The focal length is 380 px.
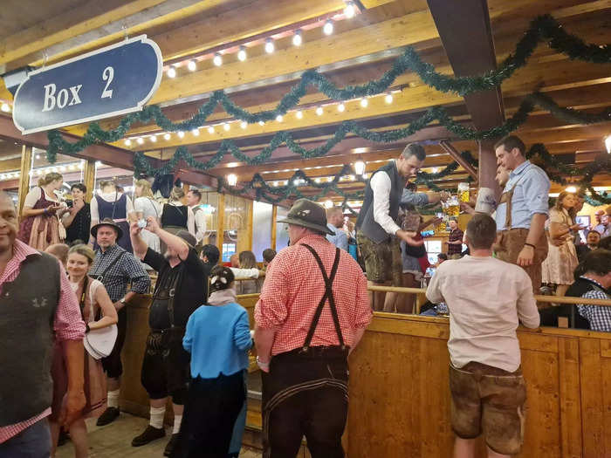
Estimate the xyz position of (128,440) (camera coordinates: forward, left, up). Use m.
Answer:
(3.34, 1.54, -1.85)

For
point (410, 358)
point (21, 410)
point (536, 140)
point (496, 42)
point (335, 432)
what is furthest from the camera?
point (536, 140)

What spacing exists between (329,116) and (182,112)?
2.74m

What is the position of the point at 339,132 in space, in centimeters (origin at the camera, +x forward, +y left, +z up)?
(618, -56, 156)

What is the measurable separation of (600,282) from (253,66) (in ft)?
14.4

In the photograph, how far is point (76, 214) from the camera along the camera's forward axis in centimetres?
514

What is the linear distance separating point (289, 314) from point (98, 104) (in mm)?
1758

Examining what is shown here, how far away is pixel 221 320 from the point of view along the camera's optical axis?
2.54 metres

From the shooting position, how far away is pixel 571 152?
26.4 feet

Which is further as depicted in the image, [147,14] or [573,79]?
[573,79]

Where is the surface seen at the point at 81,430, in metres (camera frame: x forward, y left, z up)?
(2.59, 1.51, -1.36)

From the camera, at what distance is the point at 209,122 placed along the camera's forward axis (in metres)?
7.34

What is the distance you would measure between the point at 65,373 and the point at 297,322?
130 centimetres

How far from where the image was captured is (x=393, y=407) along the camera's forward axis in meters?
2.84

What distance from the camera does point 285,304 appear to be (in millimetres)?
1938

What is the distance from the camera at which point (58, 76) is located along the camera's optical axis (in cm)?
260

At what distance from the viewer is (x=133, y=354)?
4027 millimetres

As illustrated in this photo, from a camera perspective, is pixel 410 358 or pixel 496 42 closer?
pixel 410 358

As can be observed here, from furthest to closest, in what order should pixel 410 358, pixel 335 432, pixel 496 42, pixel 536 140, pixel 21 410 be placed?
pixel 536 140 > pixel 496 42 > pixel 410 358 > pixel 335 432 > pixel 21 410

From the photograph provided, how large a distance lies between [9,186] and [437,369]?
10.3 metres

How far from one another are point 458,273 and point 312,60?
3.45 m

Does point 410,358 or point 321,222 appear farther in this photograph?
point 410,358

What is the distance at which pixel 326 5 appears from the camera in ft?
12.0
